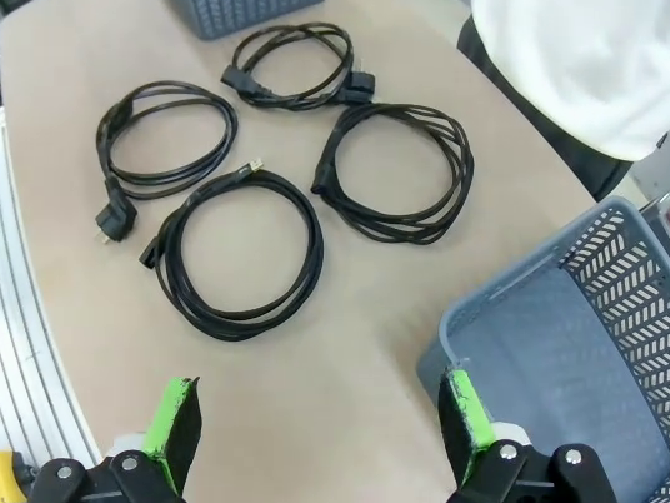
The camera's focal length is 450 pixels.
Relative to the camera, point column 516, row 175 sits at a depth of 19.4in.
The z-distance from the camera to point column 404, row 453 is 14.6in.
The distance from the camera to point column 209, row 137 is 19.4in.
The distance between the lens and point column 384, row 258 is 17.5in.
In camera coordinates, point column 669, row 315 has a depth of 13.1in.
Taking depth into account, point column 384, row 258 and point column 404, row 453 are 7.3in apart.
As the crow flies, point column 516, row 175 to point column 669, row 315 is 9.3in.
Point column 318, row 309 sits 16.5in from the camera.
